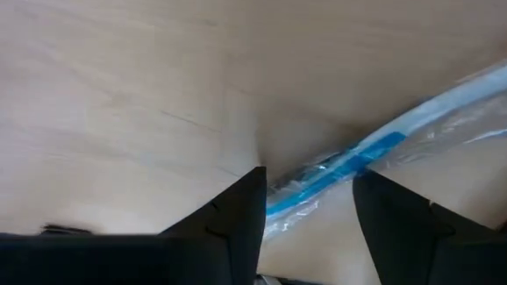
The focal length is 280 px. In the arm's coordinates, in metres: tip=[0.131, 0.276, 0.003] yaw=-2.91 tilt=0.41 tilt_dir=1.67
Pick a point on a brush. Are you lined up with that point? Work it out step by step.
Brush: pixel (352, 167)
Going straight down, the gripper lands at: (309, 174)
Gap right in the image: about 0.015 m
Gap up in the image: about 0.006 m
Image right, in the arm's axes = (cos(yaw), sin(yaw)) = (cos(-2.91), sin(-2.91)) = (-0.973, -0.230)
Image up, in the arm's axes = (-sin(yaw), cos(yaw)) = (0.230, -0.973)
Move = gap right * image right + gap up * image up = 0.015 * (-0.973, -0.230) + 0.006 * (0.230, -0.973) = (-0.013, -0.009) m
New position = tip + move = (0.131, 0.276) + (-0.013, -0.009) = (0.118, 0.267) m
Distance to move = sqrt((-0.013)^2 + (-0.009)^2) = 0.016 m
Lined up (within 0.02 m)? 0.016 < 0.02, so yes
